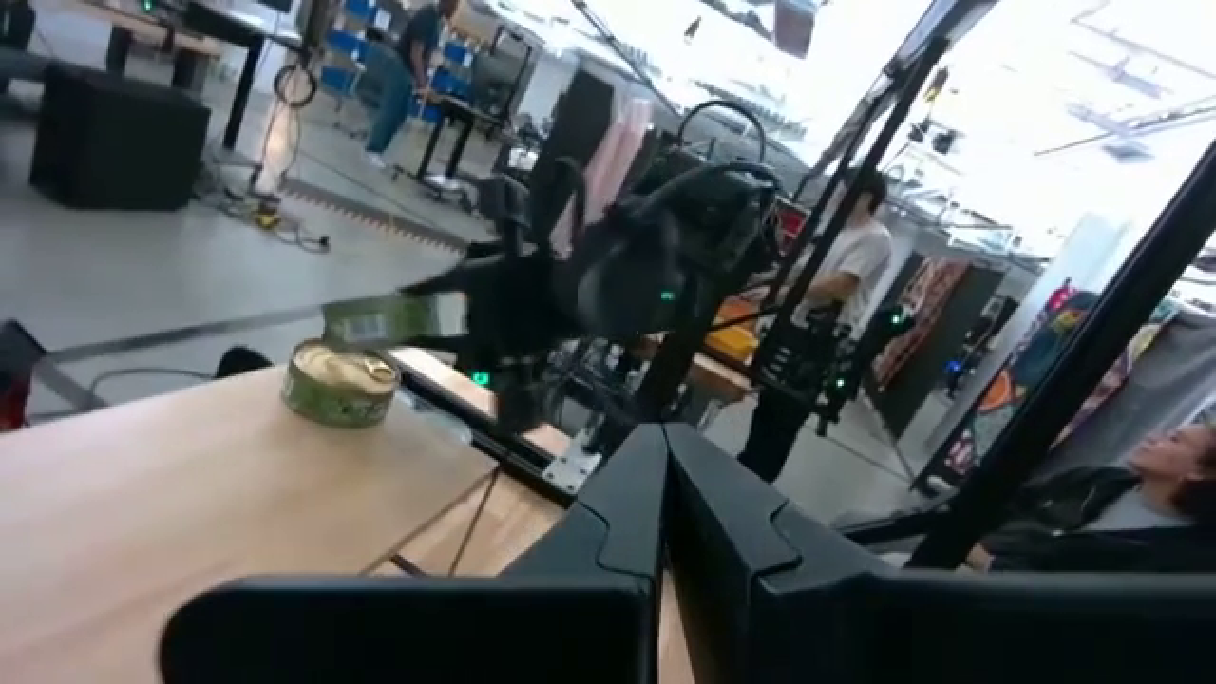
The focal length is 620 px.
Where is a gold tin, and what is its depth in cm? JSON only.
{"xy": [342, 380], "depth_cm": 46.6}
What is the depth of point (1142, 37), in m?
3.532
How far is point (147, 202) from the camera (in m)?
3.007
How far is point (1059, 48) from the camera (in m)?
3.862
